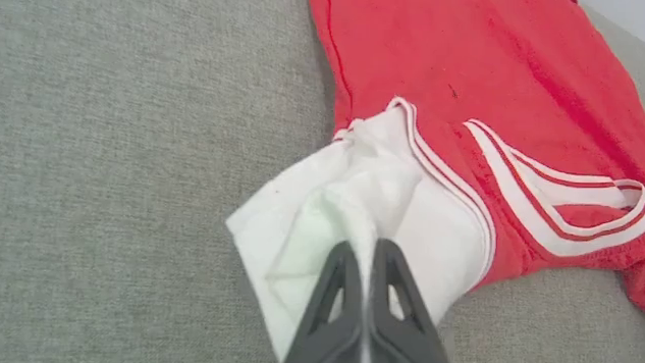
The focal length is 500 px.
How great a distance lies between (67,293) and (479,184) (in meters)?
0.18

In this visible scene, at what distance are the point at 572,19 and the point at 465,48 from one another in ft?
0.52

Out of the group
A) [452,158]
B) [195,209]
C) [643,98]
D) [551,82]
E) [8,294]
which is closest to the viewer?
[8,294]

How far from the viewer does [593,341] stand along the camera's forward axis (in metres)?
0.28

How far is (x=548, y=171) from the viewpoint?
28.1 centimetres

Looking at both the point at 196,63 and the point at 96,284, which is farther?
the point at 196,63

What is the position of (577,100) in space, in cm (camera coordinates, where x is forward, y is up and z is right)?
(32.9, 5.6, 17.4)

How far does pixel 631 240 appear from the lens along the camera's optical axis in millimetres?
279

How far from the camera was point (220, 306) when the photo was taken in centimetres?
19.0

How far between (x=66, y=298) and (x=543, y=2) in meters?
0.38

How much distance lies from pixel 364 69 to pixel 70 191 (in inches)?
5.33

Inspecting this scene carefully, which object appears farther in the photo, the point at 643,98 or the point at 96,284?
the point at 643,98

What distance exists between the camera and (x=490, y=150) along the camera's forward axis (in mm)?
261

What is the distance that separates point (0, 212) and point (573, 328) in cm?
27.6

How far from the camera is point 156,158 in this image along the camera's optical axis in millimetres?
198

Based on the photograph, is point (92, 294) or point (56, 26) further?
point (56, 26)

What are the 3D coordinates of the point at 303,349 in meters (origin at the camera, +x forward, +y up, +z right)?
(0.075, -0.025, -0.003)

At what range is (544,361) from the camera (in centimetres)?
25.6

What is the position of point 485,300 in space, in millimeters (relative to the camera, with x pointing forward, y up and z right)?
(249, -61, 83)

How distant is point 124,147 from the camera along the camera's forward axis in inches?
7.68

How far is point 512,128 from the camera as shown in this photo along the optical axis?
285 millimetres

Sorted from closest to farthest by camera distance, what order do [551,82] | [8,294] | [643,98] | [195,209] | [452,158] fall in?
[8,294], [195,209], [452,158], [551,82], [643,98]

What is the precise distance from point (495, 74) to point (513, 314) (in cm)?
14.6
